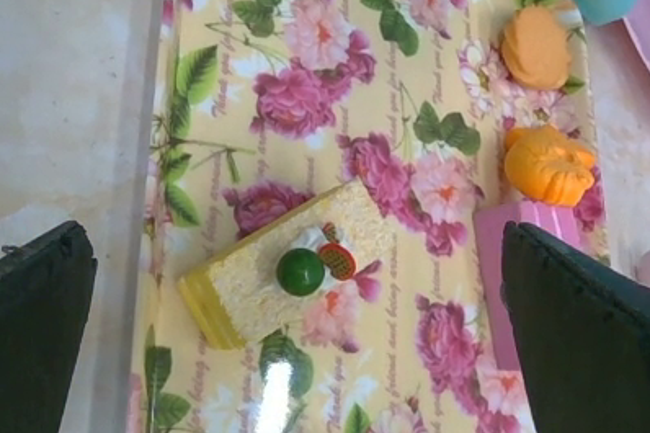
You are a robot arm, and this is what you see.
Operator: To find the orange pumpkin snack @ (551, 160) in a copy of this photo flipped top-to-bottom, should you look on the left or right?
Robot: Right
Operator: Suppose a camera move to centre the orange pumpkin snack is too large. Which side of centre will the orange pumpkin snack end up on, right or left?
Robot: Left
